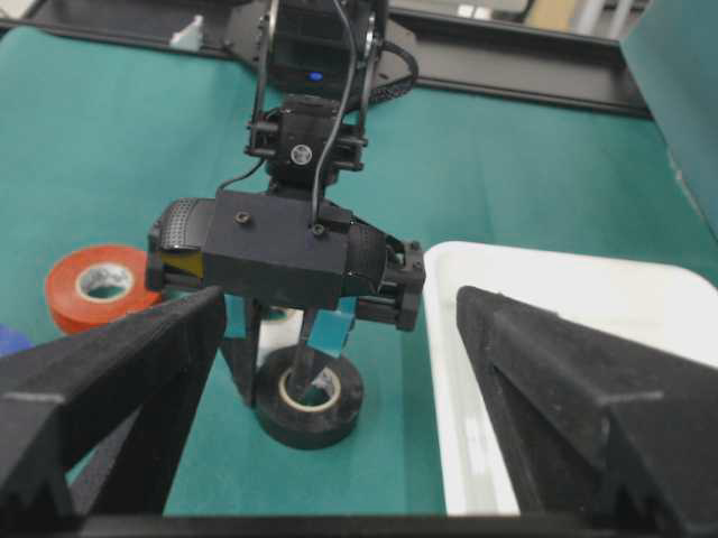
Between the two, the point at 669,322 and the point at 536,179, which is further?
the point at 536,179

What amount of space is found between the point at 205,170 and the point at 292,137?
0.268 metres

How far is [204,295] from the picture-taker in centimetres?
14.3

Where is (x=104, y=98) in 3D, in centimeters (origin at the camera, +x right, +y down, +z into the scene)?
(-22.0, -15.8, 63.8)

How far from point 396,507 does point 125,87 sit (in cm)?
45.9

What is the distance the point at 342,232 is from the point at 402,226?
0.268 m

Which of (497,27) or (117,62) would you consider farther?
(497,27)

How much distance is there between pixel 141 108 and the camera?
0.636m

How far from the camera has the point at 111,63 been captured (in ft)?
2.250

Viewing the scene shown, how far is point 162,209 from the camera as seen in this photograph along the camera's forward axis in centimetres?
53.9

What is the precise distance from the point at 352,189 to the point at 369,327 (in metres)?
0.154

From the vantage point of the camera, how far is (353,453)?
408mm

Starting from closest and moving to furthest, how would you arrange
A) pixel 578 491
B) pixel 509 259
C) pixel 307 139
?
pixel 578 491, pixel 307 139, pixel 509 259

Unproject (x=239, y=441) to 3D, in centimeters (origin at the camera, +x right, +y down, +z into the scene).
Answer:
(-6.5, 9.0, 40.3)

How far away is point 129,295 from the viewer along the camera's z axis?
17.49 inches

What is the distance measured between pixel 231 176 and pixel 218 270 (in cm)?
30.6

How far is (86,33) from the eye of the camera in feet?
2.348

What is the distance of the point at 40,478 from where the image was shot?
83 millimetres

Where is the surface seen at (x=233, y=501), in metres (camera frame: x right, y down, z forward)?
(-0.063, 0.115, 0.376)

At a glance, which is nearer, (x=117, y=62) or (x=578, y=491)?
(x=578, y=491)

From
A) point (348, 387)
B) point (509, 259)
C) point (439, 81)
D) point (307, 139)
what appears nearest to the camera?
point (307, 139)

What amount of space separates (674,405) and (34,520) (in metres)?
0.075

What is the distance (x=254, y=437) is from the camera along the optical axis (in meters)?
0.406
